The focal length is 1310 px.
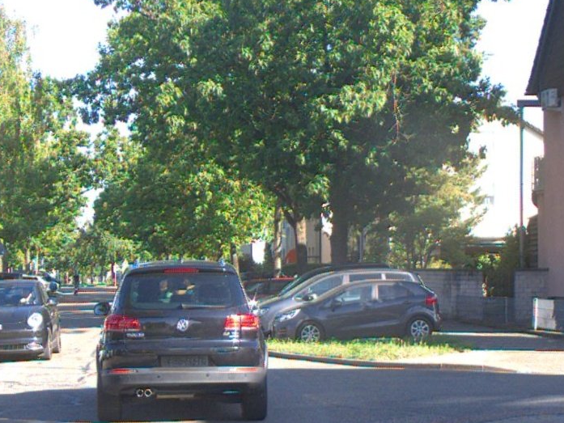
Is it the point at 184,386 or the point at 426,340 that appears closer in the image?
the point at 184,386

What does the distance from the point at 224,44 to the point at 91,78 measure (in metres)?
5.89

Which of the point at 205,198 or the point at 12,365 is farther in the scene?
the point at 205,198

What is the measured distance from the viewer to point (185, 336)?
12957mm

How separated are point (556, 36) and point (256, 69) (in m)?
9.85

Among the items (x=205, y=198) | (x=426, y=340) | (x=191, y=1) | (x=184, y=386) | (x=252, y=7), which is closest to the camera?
(x=184, y=386)

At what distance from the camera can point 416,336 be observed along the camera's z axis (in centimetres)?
2967

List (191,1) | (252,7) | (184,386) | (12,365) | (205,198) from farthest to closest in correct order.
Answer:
1. (205,198)
2. (191,1)
3. (252,7)
4. (12,365)
5. (184,386)

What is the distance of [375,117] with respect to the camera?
116ft

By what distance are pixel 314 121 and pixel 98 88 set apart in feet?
28.6

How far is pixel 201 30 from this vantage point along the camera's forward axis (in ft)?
113

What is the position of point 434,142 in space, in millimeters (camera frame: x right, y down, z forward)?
(3938, -1686, 34481)

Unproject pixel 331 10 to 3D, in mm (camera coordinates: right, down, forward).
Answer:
(1480, -5860, 40546)

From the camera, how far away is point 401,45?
31582 mm

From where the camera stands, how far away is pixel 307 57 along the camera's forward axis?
3744cm

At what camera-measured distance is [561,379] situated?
19139 mm

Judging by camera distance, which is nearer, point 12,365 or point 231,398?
point 231,398

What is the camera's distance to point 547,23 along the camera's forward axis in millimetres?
38937

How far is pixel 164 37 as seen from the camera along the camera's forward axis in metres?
40.4

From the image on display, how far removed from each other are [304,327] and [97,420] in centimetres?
1694

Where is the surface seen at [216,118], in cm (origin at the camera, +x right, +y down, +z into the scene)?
(-190, -253, 3749)

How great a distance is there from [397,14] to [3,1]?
19.0m

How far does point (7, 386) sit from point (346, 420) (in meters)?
6.82
